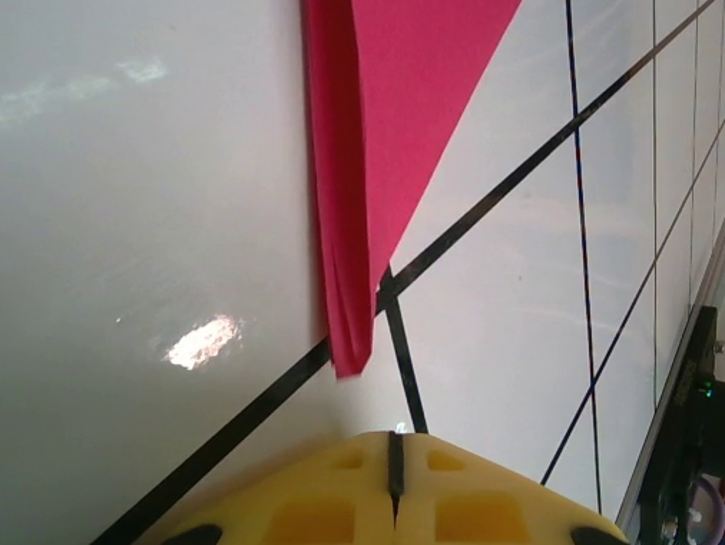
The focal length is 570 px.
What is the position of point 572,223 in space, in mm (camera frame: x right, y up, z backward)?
(65, 15, -171)

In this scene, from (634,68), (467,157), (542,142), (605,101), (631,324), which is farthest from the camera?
(631,324)

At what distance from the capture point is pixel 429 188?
0.349ft

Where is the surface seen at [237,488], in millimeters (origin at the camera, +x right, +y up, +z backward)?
(-17, -29, -79)

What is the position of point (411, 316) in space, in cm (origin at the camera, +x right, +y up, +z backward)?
(0.9, -0.8, -10.7)

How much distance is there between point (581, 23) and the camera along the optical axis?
15.8 centimetres

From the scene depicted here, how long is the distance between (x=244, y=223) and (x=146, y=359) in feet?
0.067

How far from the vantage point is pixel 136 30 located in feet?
0.194

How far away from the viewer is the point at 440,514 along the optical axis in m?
0.070

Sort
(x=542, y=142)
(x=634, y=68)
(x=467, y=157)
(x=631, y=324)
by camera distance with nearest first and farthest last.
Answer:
1. (x=467, y=157)
2. (x=542, y=142)
3. (x=634, y=68)
4. (x=631, y=324)

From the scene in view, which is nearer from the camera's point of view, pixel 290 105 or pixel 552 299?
pixel 290 105

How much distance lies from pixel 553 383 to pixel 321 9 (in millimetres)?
138

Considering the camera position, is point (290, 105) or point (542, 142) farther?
point (542, 142)

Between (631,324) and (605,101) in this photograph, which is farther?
(631,324)

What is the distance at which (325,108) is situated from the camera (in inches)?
3.17

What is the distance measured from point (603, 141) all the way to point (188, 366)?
0.540 feet

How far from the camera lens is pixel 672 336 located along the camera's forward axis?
1.106ft

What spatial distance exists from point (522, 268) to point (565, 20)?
0.224 ft

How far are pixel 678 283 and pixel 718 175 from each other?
0.498 feet

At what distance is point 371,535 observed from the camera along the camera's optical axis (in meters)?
0.063

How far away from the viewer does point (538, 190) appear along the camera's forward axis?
14.7 centimetres

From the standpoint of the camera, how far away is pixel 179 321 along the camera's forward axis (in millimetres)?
68

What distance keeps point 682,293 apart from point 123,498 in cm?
36.4
